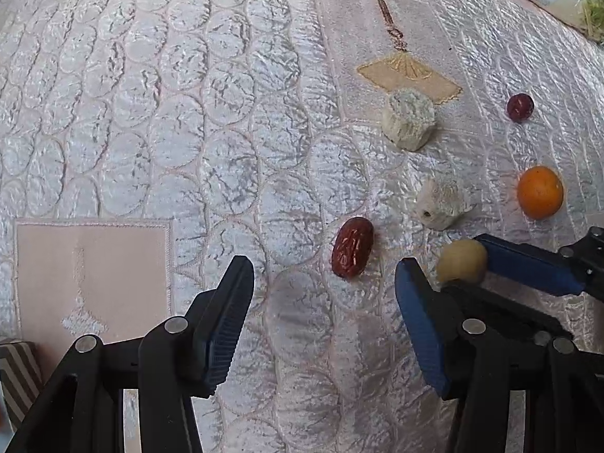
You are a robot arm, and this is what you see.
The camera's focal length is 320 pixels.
The actual length of the red date at (354, 239) is close to three centimetres.
Of the red date at (354, 239) and the dark red round fruit at (519, 108), nearest the camera position is the red date.
